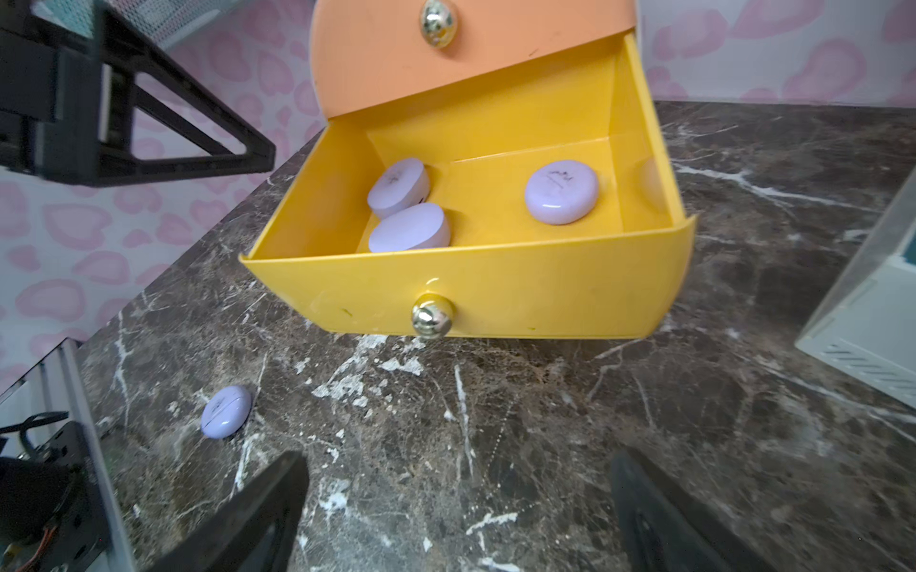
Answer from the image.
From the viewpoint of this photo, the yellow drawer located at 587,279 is 14 centimeters away.
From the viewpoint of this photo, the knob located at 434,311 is 16 centimeters away.
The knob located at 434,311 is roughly 2 centimeters across.
